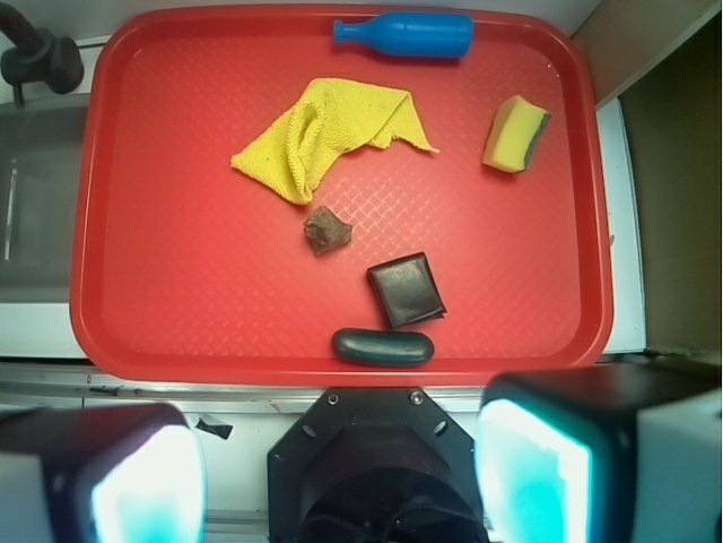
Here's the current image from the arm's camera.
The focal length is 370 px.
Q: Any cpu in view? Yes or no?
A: No
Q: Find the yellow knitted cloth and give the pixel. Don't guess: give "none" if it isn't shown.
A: (322, 137)
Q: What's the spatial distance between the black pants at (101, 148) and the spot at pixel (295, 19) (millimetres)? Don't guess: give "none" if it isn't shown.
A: none
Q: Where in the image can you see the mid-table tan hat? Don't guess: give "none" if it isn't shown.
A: none
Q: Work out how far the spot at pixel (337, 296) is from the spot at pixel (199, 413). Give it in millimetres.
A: Straight line: 140 millimetres.
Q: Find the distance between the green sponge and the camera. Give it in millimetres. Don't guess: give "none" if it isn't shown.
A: Close to 284 millimetres.
